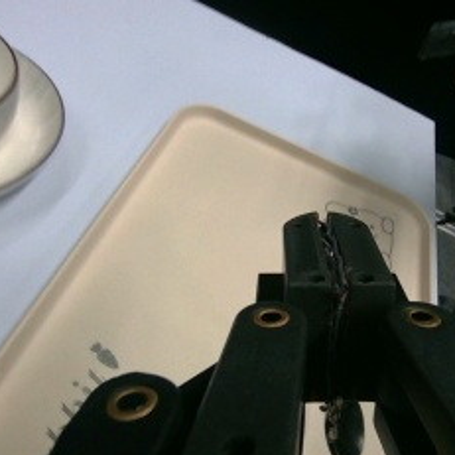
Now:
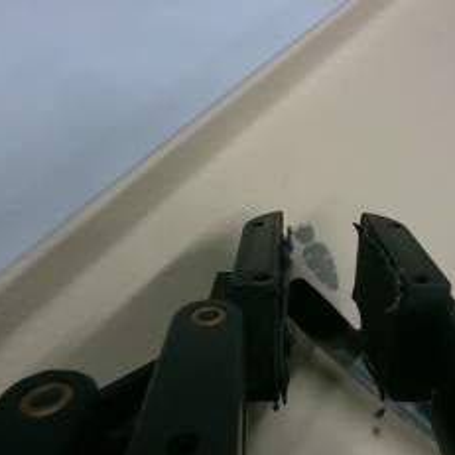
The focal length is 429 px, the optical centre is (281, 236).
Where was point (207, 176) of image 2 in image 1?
[39, 337]
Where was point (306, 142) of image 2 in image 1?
[89, 300]
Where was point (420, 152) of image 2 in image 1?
[155, 282]
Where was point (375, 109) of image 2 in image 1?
[125, 268]
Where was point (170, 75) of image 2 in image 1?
[7, 292]
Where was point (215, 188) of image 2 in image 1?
[44, 341]
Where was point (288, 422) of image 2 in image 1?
hidden
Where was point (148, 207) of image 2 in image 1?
[12, 363]
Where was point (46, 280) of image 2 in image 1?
out of view
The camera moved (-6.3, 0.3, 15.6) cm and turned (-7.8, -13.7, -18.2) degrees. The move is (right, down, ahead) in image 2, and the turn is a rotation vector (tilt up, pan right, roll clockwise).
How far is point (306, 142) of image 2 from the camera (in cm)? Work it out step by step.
Same point in image 1: (89, 300)
Lens distortion: small
With the camera's turn undone = (89, 300) rotated by (7.8, 13.7, 18.2) degrees = (201, 197)
Shift in x = 201 - 306 = -105 px
Pixels from centre = 201 - 281 = -80 px
Depth = (focal length * move right - pixels from centre * move ahead) / shift = (429 * (-6.3) - (-80) * 15.6) / (-105) = (-2702.7 - (-1248)) / (-105) = -1454.7 / (-105) = 13.9 cm
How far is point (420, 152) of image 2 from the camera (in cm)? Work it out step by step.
Same point in image 1: (155, 282)
Lens distortion: small
With the camera's turn undone = (155, 282) rotated by (7.8, 13.7, 18.2) degrees = (261, 199)
Shift in x = 261 - 420 = -159 px
Pixels from centre = 261 - 281 = -20 px
Depth = (focal length * move right - pixels from centre * move ahead) / shift = (429 * (-6.3) - (-20) * 15.6) / (-159) = (-2702.7 - (-312)) / (-159) = -2390.7 / (-159) = 15.0 cm
